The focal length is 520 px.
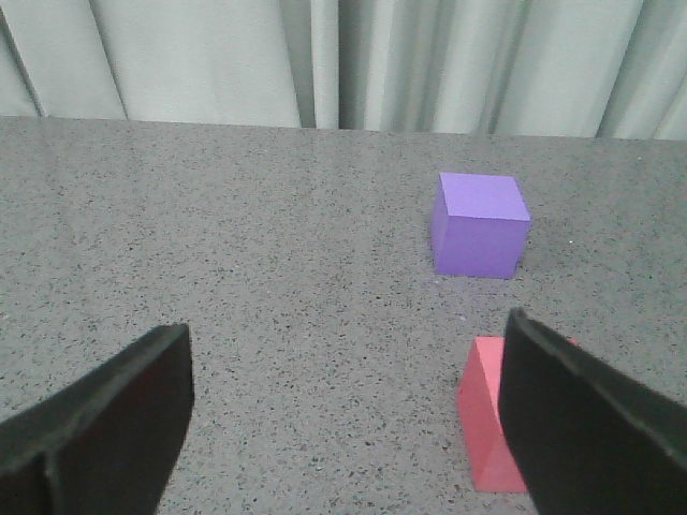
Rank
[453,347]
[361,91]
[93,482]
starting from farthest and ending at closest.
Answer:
[361,91], [453,347], [93,482]

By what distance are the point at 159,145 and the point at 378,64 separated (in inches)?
10.00

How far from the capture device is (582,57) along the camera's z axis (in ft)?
1.88

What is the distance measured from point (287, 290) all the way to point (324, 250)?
0.06 metres

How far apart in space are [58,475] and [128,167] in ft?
1.64

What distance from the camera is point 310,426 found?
0.31 meters

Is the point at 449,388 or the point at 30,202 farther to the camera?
the point at 30,202

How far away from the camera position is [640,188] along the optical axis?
0.54 meters

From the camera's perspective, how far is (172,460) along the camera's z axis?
0.315 feet

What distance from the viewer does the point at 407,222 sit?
18.74 inches

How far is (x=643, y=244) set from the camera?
468 mm

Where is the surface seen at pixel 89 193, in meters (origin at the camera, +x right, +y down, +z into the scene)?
(-0.233, -0.037, 0.486)

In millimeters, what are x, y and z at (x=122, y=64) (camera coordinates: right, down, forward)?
(-239, -182, 572)

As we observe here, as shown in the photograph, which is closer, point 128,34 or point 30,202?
point 30,202

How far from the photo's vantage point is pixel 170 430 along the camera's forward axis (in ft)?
0.31

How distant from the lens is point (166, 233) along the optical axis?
0.45 metres

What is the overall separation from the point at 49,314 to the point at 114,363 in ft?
1.09
